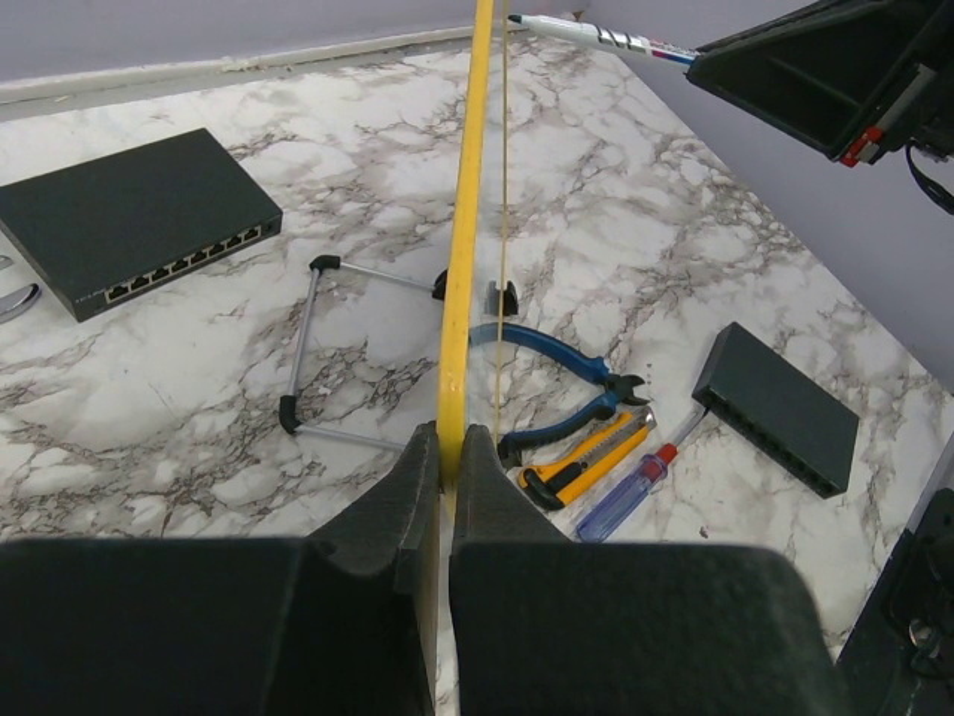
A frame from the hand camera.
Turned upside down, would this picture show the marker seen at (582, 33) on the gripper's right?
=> no
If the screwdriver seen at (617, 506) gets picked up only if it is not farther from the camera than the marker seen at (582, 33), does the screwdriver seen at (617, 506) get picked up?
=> no
